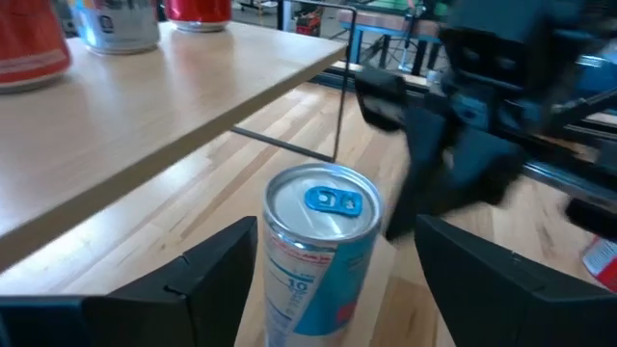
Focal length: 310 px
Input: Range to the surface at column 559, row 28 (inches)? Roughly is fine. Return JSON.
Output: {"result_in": 5}
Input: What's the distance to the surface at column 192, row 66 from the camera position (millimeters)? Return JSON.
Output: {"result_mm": 230}
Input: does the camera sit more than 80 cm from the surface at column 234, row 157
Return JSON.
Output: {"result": false}
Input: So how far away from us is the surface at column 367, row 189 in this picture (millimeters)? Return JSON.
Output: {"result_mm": 140}
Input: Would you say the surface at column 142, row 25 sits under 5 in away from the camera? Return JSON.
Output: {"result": false}
